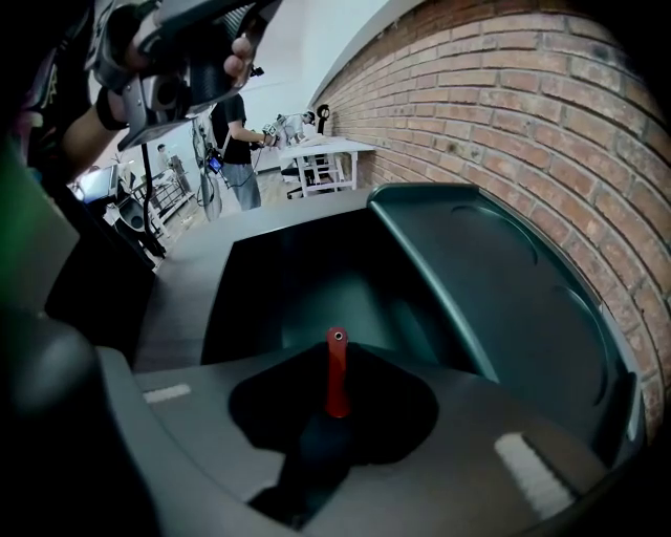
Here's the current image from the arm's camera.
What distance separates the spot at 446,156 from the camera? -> roughly 41.5 cm
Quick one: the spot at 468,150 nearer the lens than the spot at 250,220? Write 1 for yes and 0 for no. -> 0
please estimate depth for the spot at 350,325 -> roughly 13.9 cm
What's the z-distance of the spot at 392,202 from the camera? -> roughly 12.2 cm
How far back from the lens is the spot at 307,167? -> roughly 137.7 cm
